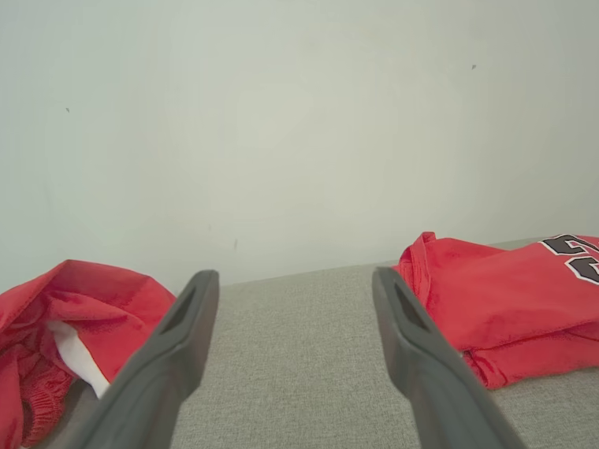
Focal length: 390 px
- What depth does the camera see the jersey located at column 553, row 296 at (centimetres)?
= 27.1
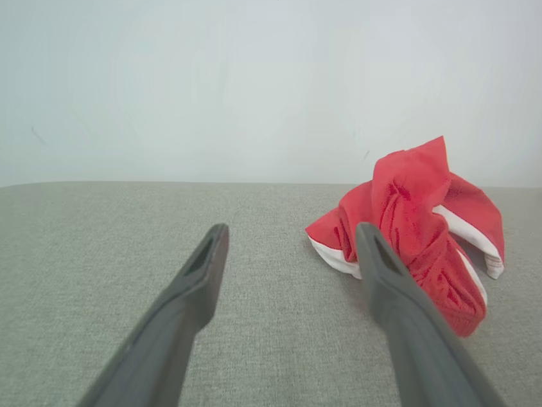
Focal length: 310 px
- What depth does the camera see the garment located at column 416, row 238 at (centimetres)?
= 19.7
